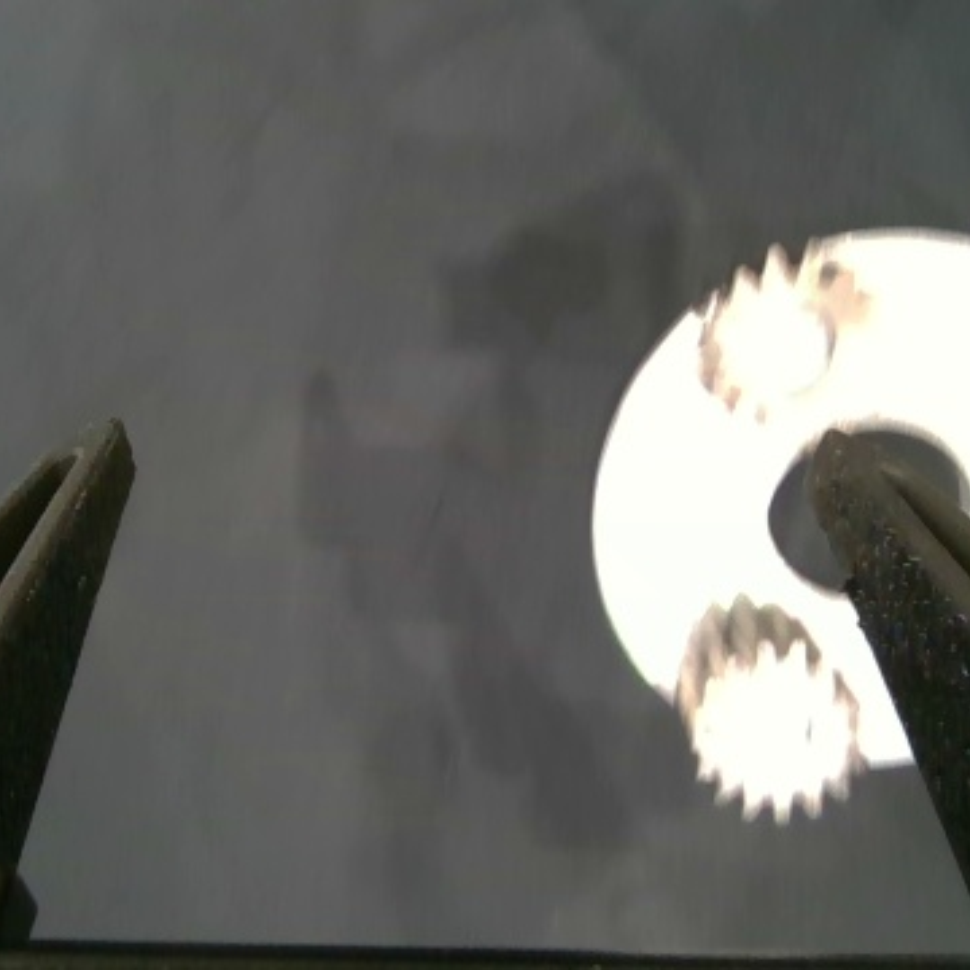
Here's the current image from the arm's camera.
**To grasp the silvery toothed metal gear at pixel column 763, row 696, what opening width is needed? Reply in plain English.**
The width of the silvery toothed metal gear at pixel column 763, row 696 is 3.7 cm.

